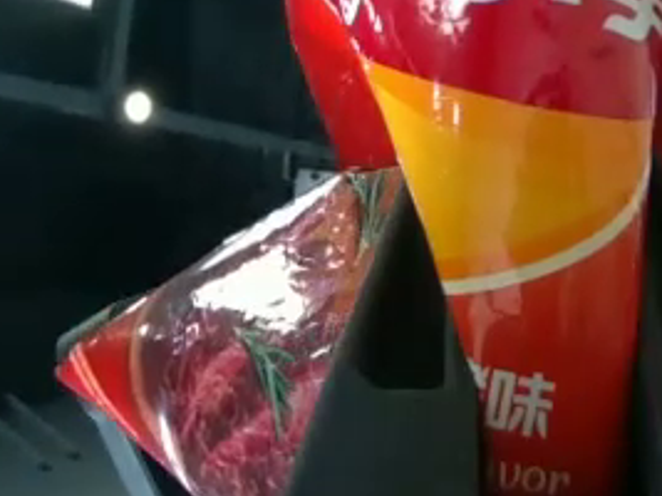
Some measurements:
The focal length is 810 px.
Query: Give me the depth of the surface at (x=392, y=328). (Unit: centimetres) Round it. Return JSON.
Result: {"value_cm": 9}
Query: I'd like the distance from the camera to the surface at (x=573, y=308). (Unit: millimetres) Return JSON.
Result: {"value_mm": 75}
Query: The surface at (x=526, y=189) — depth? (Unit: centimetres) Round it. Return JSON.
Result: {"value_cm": 7}
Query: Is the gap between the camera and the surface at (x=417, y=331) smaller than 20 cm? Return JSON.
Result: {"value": true}
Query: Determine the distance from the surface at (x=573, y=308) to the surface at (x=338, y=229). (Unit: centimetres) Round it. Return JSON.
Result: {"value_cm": 5}
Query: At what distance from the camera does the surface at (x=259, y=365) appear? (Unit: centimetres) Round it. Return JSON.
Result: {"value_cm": 12}
